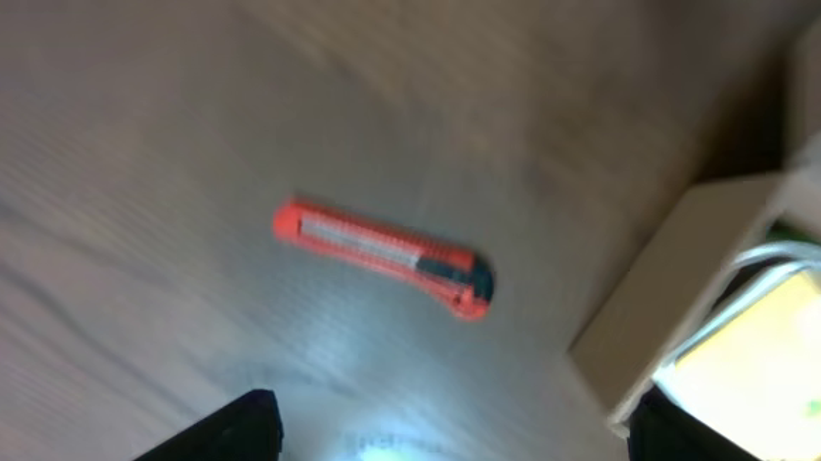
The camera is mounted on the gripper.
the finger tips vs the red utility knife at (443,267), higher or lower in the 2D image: Lower.
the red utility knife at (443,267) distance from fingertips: 7.6 inches.
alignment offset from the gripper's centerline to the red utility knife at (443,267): Left 0.2 inches, then down 2.4 inches.
